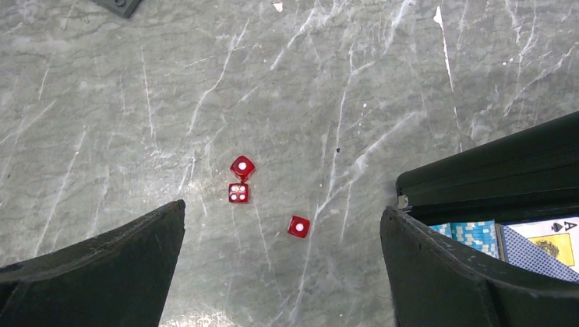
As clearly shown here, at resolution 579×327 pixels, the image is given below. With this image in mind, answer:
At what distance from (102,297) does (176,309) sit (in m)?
0.241

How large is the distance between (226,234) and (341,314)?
0.438 feet

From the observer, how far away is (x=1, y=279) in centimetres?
6.0

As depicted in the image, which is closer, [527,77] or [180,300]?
[180,300]

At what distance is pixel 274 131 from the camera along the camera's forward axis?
33.3 centimetres

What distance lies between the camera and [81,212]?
303 millimetres

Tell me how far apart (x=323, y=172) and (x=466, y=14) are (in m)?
0.246

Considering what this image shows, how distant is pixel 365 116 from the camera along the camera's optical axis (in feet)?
1.134

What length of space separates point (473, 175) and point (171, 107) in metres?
0.264

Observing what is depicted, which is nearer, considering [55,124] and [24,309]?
[24,309]

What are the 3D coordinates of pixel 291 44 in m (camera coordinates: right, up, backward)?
(0.003, 0.122, -0.347)

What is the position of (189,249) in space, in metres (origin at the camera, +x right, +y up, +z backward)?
(-0.092, -0.079, -0.309)

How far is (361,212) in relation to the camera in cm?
33.2

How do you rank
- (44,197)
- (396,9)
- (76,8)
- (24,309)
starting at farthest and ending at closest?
(396,9)
(76,8)
(44,197)
(24,309)

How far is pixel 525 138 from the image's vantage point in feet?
0.499

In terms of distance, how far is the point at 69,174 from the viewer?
1.006 ft

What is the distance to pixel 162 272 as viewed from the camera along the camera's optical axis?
12.5 centimetres

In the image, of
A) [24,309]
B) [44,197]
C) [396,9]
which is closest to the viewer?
[24,309]

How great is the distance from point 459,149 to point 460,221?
89 mm

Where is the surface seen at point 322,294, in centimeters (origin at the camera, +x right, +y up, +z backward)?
(3.1, -12.5, -31.7)

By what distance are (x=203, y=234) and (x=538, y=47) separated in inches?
16.64

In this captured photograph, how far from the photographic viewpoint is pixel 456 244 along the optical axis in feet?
0.317

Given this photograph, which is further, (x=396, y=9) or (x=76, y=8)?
(x=396, y=9)
